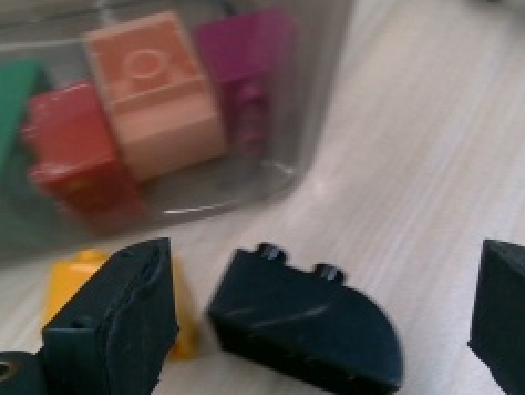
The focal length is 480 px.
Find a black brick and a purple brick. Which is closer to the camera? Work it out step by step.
Black brick: pixel (309, 325), depth ≈ 11.4 cm
Purple brick: pixel (251, 58), depth ≈ 14.4 cm
Compare the depths: 11.4 < 14.4
Closer: black brick
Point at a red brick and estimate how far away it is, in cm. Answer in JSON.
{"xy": [74, 149], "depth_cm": 13.2}
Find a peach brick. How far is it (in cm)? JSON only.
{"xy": [151, 96], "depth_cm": 15.0}
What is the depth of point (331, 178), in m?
0.169
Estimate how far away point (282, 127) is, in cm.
16.2
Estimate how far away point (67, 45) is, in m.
0.197
